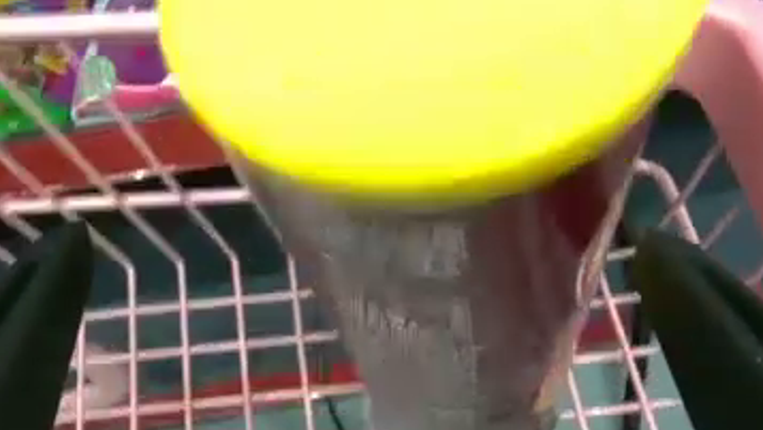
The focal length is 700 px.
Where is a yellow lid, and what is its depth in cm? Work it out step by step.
Location: (428, 33)
Opposite edges: (163, 41), (687, 41)
Apparent size = 687 − 163 = 524 px
Real size ≈ 5.9 cm
Distance = focal length × real size ÷ apparent size = 700 × 5.9 ÷ 524 = 7.9 cm
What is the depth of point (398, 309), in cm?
9.9
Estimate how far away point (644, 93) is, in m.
0.073
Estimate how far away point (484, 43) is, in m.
0.077
